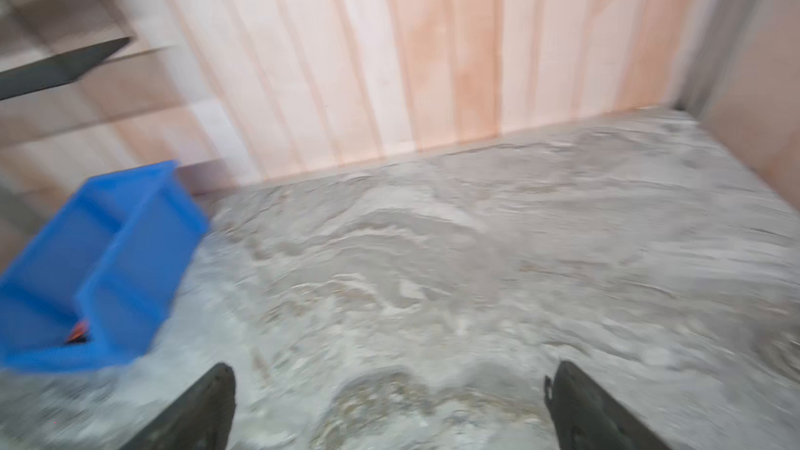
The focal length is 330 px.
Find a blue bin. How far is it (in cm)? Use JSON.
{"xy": [99, 269], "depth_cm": 34.4}
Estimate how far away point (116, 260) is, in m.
0.363
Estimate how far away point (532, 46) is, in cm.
45.9
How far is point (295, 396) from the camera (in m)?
0.330
